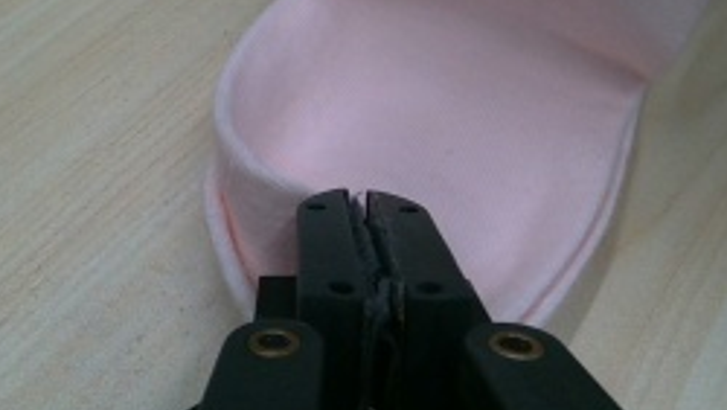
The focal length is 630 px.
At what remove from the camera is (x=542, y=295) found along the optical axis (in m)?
0.10

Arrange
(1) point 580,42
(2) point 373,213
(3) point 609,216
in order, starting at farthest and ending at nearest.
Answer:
(1) point 580,42 → (3) point 609,216 → (2) point 373,213

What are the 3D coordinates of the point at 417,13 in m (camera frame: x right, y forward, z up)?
(0.011, 0.137, 0.041)

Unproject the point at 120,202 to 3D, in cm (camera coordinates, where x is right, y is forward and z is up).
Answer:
(-4.9, 12.3, 0.1)

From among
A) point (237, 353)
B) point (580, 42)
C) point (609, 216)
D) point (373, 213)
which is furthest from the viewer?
point (580, 42)

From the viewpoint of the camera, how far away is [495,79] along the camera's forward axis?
0.428ft

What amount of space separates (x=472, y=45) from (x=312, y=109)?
0.04 metres

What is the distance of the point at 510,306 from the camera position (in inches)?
3.99

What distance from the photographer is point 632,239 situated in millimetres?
131

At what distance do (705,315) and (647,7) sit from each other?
0.230ft

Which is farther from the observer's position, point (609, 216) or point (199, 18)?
point (199, 18)

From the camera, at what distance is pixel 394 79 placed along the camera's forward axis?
12.6 cm

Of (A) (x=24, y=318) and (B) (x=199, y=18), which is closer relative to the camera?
(A) (x=24, y=318)

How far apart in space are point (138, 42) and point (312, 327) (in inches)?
4.08

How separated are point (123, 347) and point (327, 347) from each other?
50 mm

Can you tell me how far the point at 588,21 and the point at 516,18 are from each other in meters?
0.02

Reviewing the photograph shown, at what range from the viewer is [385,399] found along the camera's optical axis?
0.254 feet

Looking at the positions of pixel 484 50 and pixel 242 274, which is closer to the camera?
pixel 242 274

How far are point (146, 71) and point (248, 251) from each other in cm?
6.7

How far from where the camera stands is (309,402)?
0.06 metres

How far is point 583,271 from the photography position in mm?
113

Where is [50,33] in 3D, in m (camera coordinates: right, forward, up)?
(-0.076, 0.147, 0.042)

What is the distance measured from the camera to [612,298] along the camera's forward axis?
0.12m
